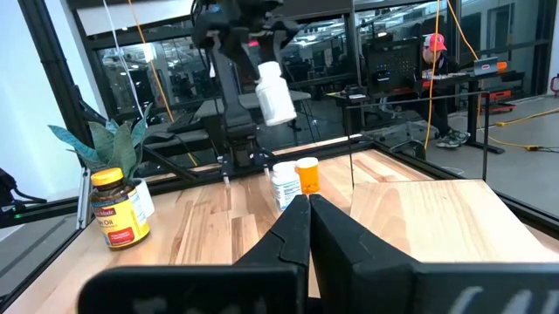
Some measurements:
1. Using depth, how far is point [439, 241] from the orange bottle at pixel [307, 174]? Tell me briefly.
Around 295 mm.
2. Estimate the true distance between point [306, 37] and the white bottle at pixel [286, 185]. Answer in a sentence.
It comes to 3196 mm.
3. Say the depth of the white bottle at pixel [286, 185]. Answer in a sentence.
The camera is 520 mm from the white bottle at pixel [286, 185].
